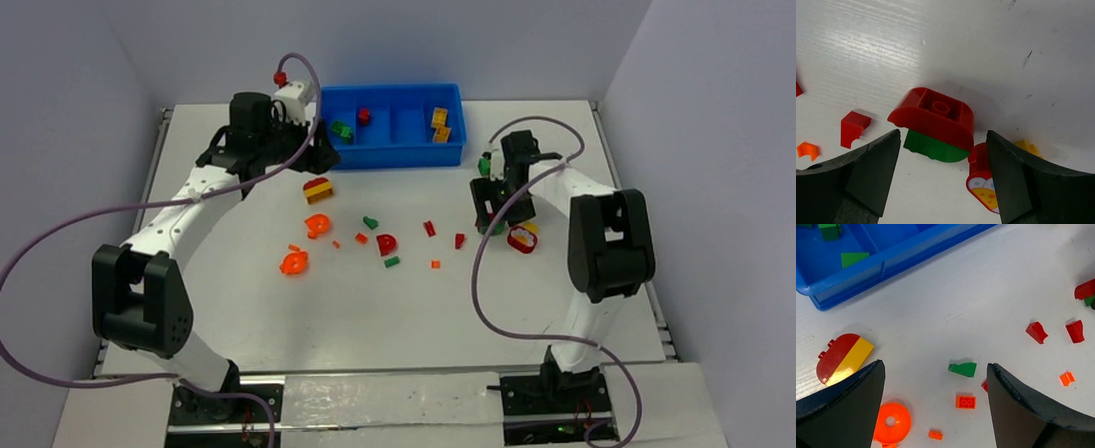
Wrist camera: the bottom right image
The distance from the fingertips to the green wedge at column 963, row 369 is 199mm.
